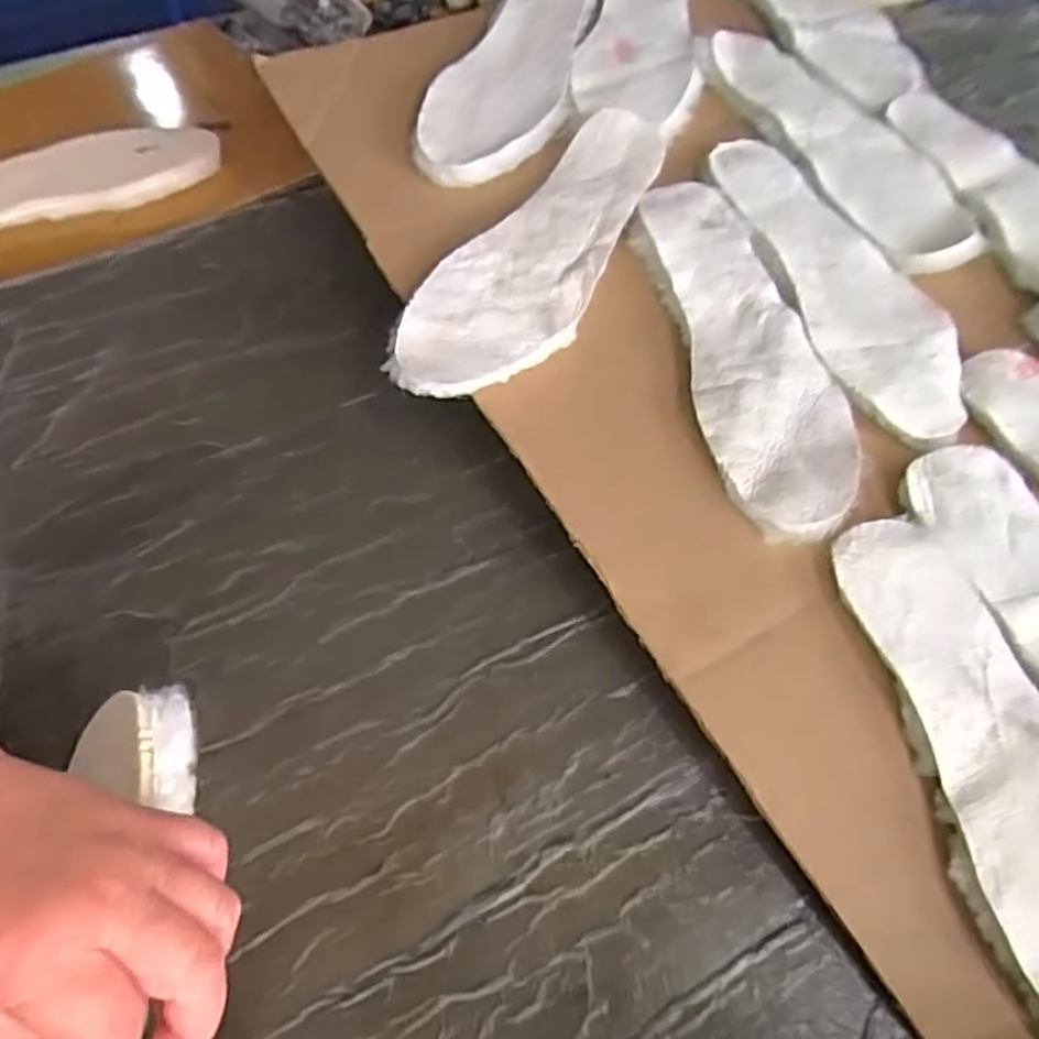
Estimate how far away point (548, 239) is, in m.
0.521
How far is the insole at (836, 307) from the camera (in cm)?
53.3
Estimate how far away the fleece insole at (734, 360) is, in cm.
49.9
